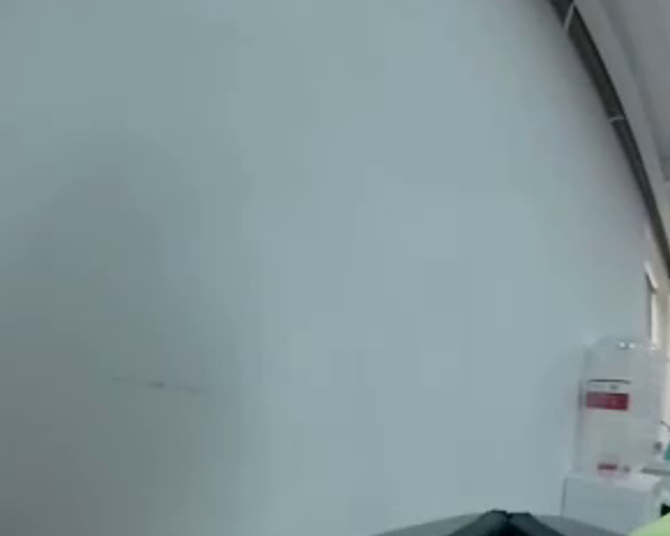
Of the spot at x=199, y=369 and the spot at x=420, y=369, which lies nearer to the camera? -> spot at x=199, y=369
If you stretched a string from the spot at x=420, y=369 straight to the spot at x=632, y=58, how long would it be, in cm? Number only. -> 201.4
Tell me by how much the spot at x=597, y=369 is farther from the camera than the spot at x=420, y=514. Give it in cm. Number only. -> 38.1
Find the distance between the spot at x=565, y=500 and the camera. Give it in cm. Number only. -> 75.8
